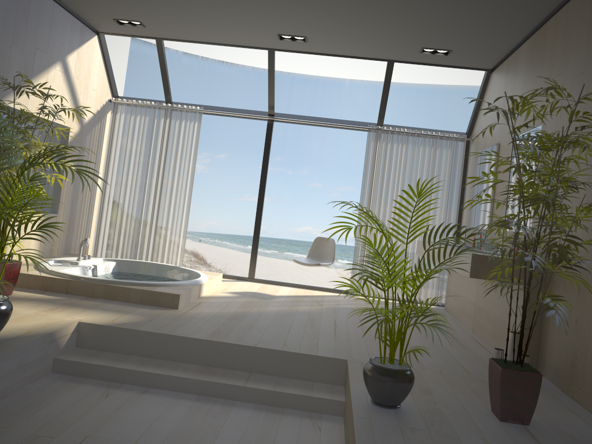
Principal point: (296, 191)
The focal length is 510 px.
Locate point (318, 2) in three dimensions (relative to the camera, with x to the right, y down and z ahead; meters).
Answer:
(0.19, -1.64, 4.46)

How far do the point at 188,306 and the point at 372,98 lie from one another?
1334 centimetres

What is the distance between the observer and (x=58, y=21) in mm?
5207

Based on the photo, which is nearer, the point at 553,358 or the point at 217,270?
the point at 553,358

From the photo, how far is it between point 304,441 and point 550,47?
345 cm

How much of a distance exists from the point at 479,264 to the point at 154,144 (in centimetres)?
435

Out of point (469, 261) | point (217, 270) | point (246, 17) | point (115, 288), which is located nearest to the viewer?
point (469, 261)

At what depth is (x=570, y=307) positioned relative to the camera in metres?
3.24

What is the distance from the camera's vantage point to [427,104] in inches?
640

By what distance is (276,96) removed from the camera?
16.8 metres

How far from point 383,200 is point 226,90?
11.3 m

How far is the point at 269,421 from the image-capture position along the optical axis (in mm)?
2857

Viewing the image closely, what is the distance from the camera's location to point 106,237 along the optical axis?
648 cm

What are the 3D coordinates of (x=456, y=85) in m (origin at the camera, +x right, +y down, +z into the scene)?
(5.03, -3.31, 16.05)

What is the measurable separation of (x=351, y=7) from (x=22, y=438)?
12.7 ft

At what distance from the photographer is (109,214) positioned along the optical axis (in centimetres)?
649

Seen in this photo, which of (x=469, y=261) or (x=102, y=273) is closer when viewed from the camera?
(x=469, y=261)

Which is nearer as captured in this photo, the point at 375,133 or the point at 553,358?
the point at 553,358

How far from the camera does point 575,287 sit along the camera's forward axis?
3.21 m

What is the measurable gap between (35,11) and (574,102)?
469 cm

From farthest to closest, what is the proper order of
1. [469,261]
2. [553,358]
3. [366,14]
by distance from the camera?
[366,14] > [469,261] > [553,358]

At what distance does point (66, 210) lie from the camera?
581cm

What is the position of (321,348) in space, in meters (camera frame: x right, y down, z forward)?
(0.17, 1.09, 3.54)
